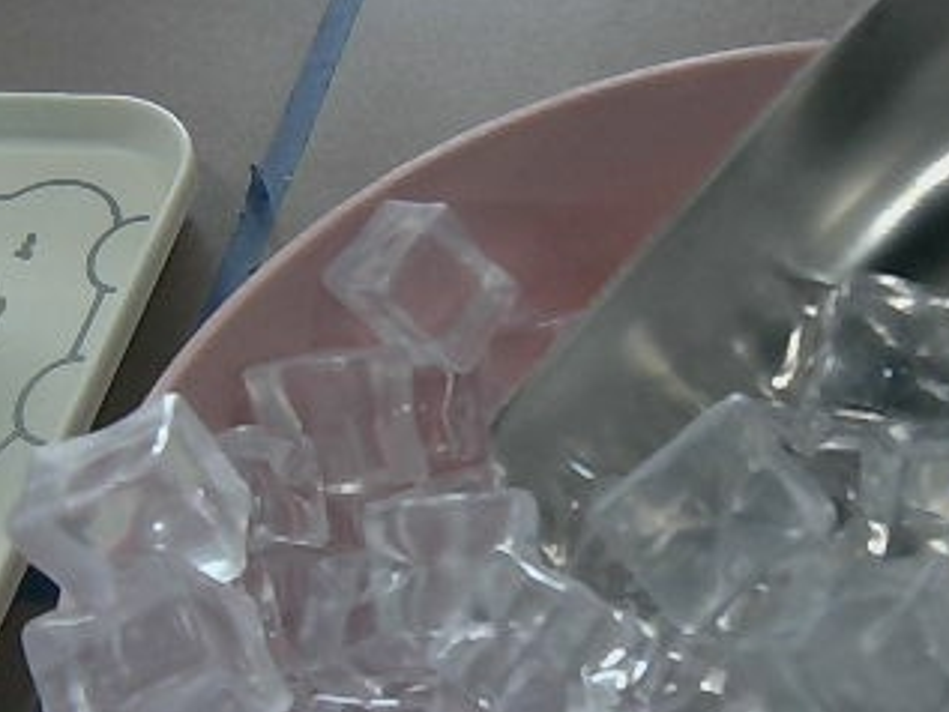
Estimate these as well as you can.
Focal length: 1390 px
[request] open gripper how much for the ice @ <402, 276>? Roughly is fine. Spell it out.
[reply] Three centimetres.
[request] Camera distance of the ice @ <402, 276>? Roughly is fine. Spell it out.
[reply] Twenty-four centimetres.
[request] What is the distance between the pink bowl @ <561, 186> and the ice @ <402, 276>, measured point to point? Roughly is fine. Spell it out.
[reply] Four centimetres.
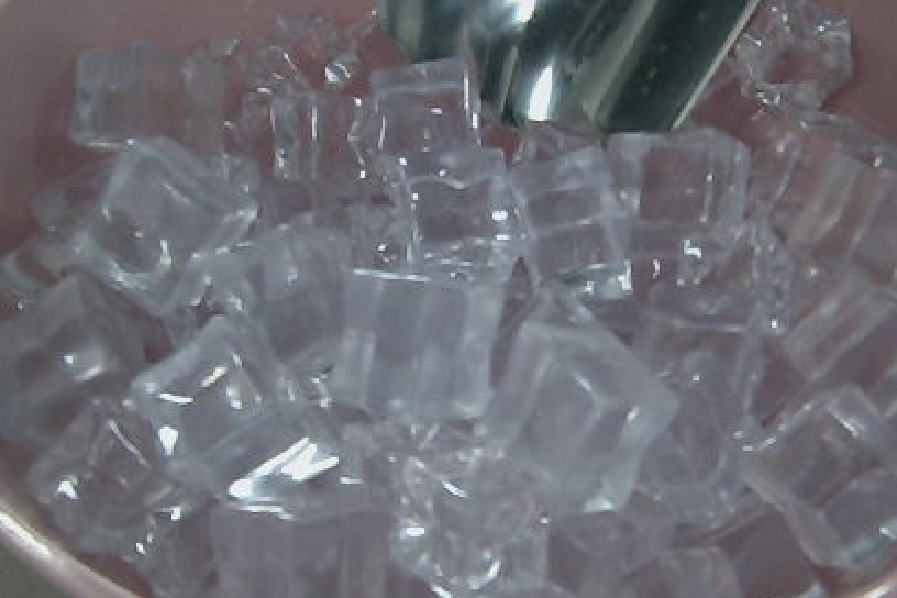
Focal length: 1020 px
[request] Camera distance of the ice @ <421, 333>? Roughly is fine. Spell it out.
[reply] Nineteen centimetres.
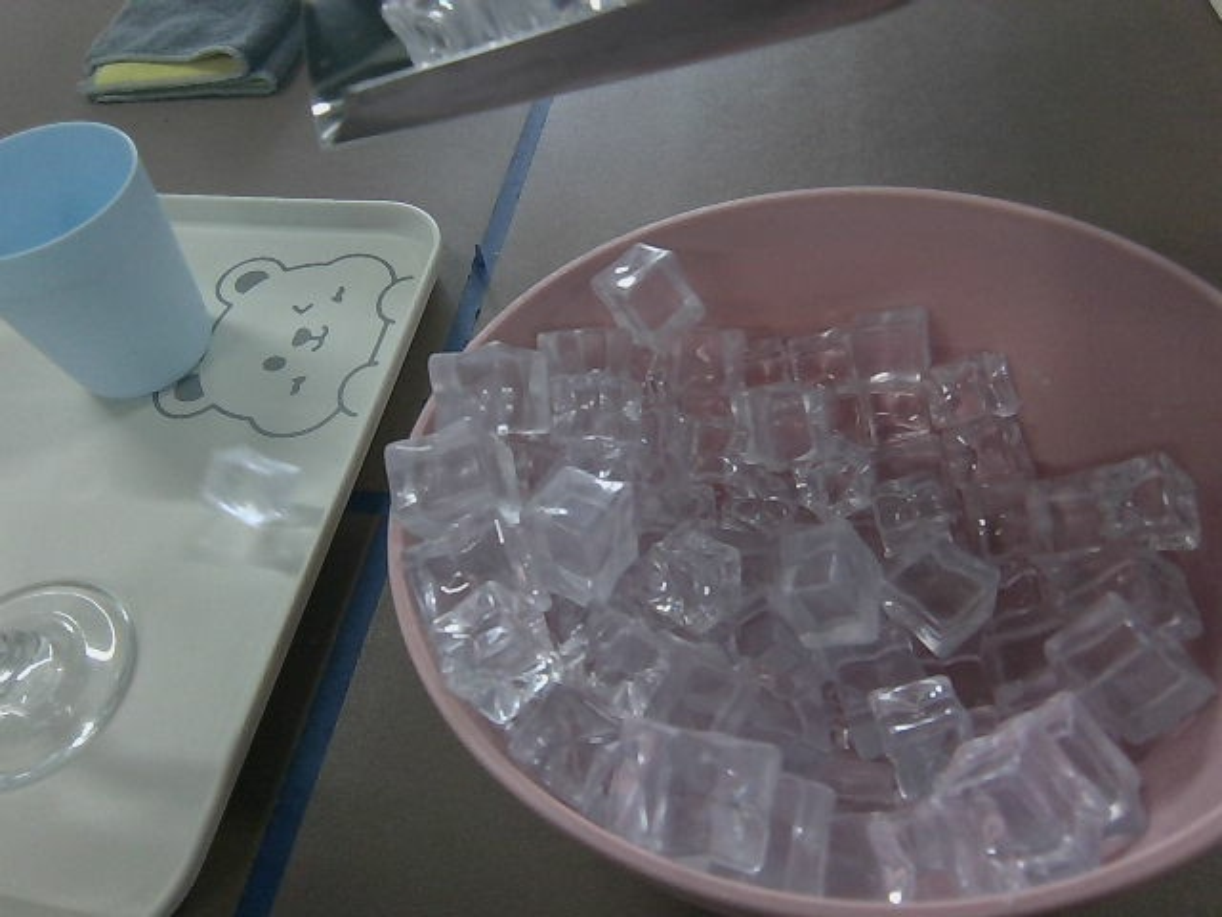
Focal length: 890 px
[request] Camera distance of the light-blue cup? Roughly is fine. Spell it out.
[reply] Thirty-two centimetres.
